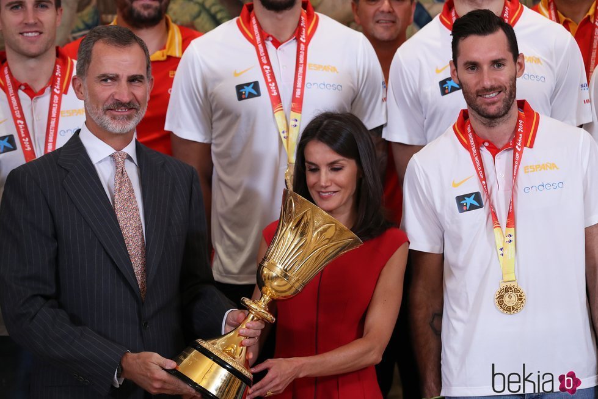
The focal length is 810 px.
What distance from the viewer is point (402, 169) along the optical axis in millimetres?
3715

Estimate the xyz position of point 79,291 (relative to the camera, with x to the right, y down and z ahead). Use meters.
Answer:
(-0.69, 0.29, 2.54)

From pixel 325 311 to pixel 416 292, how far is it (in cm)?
41

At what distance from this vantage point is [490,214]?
2.91 metres

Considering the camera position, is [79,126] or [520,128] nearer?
[520,128]

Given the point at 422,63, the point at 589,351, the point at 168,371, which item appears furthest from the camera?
the point at 422,63

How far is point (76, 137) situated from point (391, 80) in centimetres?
158

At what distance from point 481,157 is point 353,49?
3.40ft

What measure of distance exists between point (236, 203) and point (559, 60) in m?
1.56

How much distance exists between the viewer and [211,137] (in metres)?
3.80

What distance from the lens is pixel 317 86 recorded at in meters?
3.62

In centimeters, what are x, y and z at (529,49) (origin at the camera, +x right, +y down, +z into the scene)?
(100, -65, 353)

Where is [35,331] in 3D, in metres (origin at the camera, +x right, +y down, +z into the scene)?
(-0.80, 0.40, 2.47)

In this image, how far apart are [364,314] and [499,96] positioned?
0.93 meters

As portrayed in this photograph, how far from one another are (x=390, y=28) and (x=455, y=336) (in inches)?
80.1

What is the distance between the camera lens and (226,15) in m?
5.27

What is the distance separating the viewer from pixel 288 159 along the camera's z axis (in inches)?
141

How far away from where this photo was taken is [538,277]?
112 inches

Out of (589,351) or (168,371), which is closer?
(168,371)

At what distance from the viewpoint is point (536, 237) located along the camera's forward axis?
9.38ft

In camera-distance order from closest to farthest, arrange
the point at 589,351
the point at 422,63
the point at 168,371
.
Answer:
the point at 168,371, the point at 589,351, the point at 422,63

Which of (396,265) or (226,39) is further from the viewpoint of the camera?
(226,39)

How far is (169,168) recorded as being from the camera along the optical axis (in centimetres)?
279
